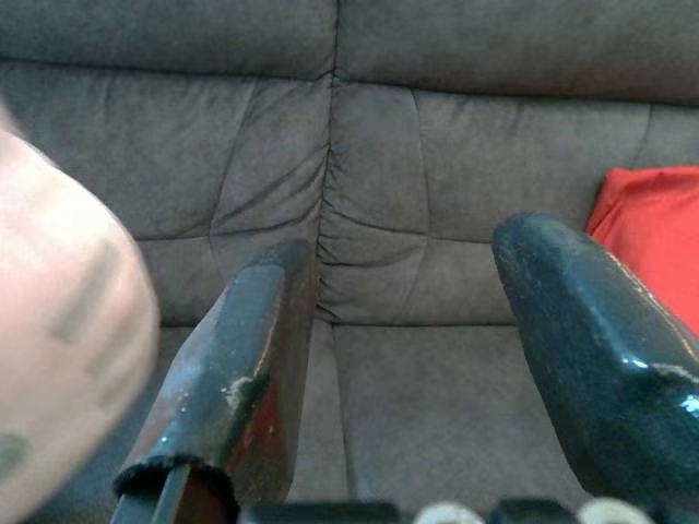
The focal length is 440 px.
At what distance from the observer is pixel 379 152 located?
559 mm

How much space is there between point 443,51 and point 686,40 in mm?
292

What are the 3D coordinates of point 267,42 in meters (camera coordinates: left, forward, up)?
(0.087, 0.494, 0.236)

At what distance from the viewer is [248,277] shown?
0.237 ft

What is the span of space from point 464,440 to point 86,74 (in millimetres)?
581

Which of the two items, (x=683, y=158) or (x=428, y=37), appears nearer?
(x=428, y=37)

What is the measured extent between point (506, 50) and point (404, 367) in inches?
15.91

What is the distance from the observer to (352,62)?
0.526 m

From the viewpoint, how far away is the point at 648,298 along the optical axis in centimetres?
6.2

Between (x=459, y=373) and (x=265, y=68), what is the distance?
1.458ft

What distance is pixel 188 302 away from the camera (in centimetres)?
56.9

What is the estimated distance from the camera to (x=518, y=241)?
0.283 feet

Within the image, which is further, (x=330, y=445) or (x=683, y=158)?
(x=683, y=158)

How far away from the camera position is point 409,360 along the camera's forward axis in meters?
0.581

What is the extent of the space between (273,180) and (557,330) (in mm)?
509

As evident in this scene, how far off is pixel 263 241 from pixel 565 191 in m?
0.409

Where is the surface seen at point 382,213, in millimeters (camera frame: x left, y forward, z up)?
(-50, 582, 52)

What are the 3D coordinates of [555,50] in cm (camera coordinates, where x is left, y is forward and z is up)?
(-24.7, 51.3, 23.6)

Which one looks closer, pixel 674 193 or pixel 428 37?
pixel 428 37

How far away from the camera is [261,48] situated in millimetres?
498

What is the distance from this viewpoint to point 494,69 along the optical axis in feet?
1.720
